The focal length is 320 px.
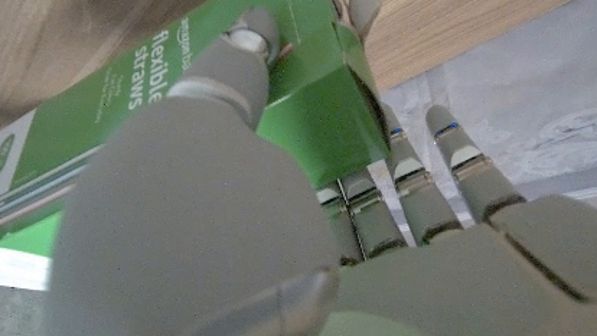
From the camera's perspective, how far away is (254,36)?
0.10m

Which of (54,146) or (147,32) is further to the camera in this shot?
(147,32)

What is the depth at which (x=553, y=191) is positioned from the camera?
328 mm

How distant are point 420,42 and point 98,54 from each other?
0.34 meters

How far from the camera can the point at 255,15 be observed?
107 millimetres

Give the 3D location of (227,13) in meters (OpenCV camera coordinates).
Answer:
(-0.030, -0.061, 0.145)

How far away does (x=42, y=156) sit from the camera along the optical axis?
0.550ft

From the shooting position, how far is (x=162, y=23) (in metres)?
0.30

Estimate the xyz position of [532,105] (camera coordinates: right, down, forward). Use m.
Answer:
(0.285, -0.070, 0.353)

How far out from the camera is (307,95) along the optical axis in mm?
110

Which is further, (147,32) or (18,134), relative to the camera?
(147,32)

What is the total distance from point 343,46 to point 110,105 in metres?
0.11

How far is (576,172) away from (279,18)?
37.2cm

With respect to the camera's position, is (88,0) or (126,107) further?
(88,0)

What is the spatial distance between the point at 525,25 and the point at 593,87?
108mm

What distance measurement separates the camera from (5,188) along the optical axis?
17.1cm

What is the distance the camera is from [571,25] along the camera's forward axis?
1.099 feet

